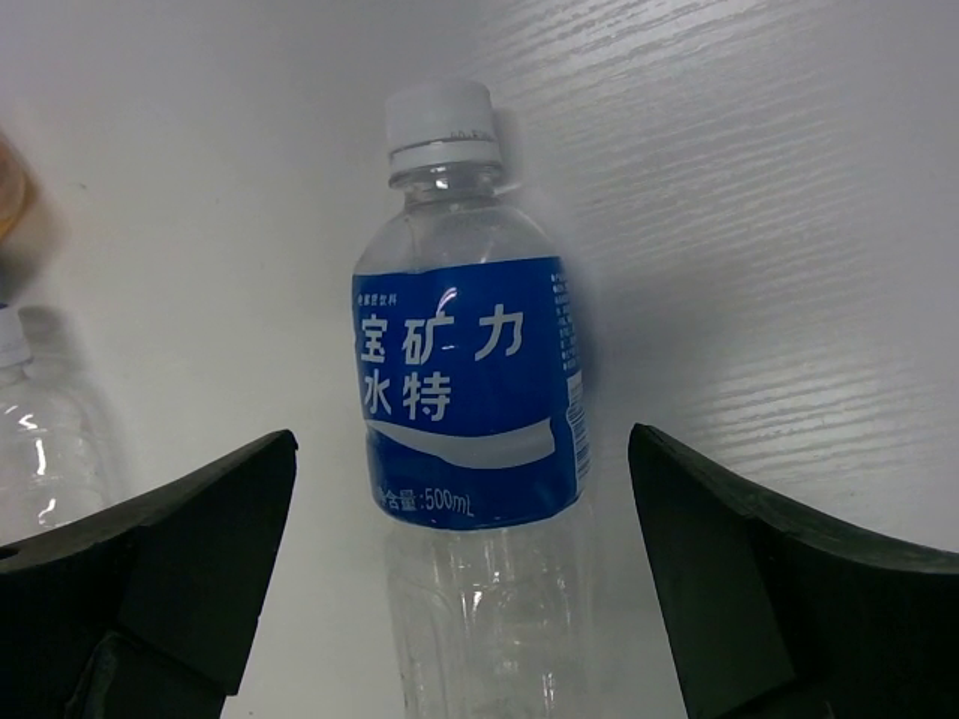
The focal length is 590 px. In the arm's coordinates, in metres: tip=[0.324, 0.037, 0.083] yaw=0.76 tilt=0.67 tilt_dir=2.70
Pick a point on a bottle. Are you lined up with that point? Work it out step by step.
Bottle: pixel (471, 381)
Where the gripper would land if lowered straight down: (461, 440)
Offset right in the picture: about 0.003 m
Offset up in the picture: about 0.016 m
Picture right, in the arm's axes = (cos(yaw), sin(yaw)) = (cos(0.76), sin(0.76)) = (0.725, 0.689)
Picture up, in the arm's axes = (-sin(yaw), cos(yaw)) = (-0.689, 0.725)
Move = offset right * picture right + offset up * picture up = 0.003 * (0.725, 0.689) + 0.016 * (-0.689, 0.725) = (-0.009, 0.014) m
Goal = tip + move = (0.324, 0.037) + (-0.009, 0.014) = (0.315, 0.051) m
Distance to move = sqrt((-0.009)^2 + 0.014^2) = 0.017 m
Lined up (within 0.02 m)? 0.017 < 0.02, so yes
